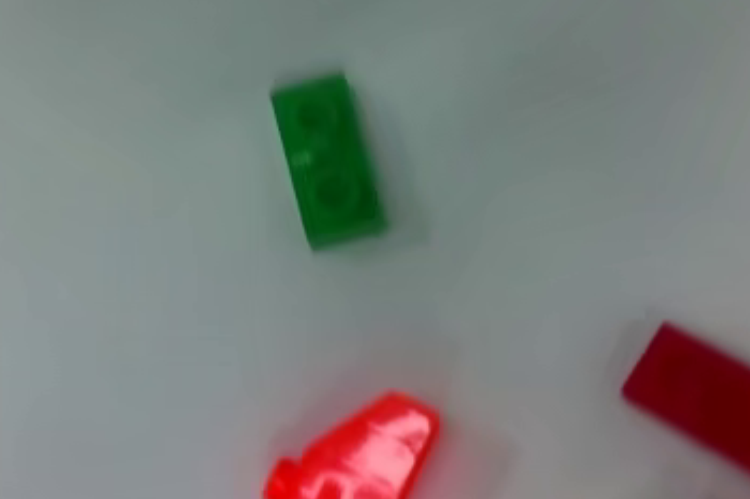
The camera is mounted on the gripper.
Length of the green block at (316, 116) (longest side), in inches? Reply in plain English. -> close to 1.3 in
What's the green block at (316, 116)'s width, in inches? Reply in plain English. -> I'd say 0.6 in.
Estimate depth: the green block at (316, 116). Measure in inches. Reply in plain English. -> About 10.0 in from the camera.
